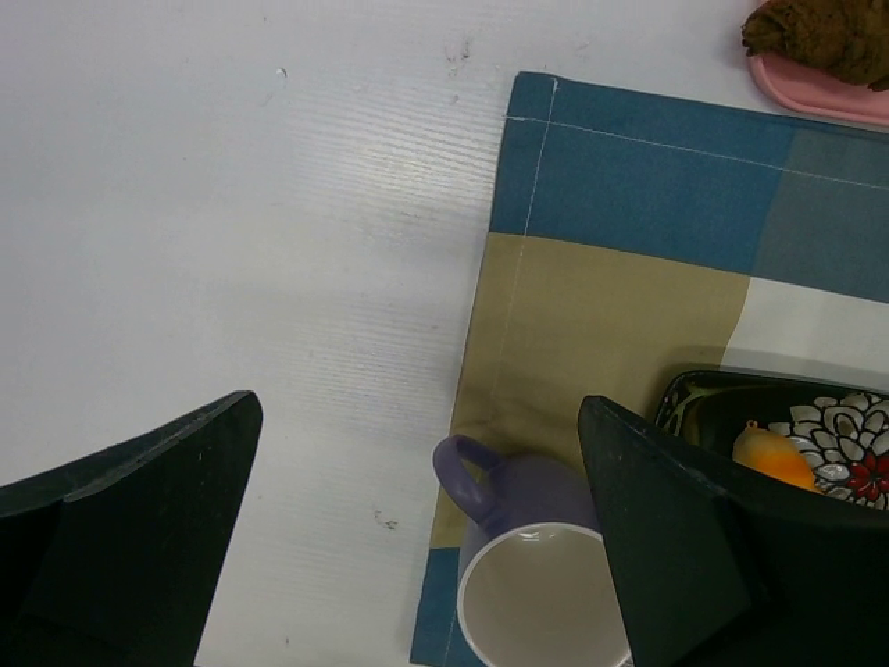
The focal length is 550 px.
The purple mug is located 17.2 centimetres from the end effector's fingertips.
The gripper's remaining advance to be level with the dark brown croissant is 16.7 centimetres.
To line the gripper up with the pink tray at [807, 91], it needs to move 18.6 centimetres right.
Lining my fingers up with the dark brown croissant takes a sideways move of 17.7 centimetres right.
The horizontal offset in the image from the tool tip to the plate at [838, 424] is 22.6 centimetres right.
From the viewpoint of this photo, the plate at [838, 424] is 29.6 centimetres away.
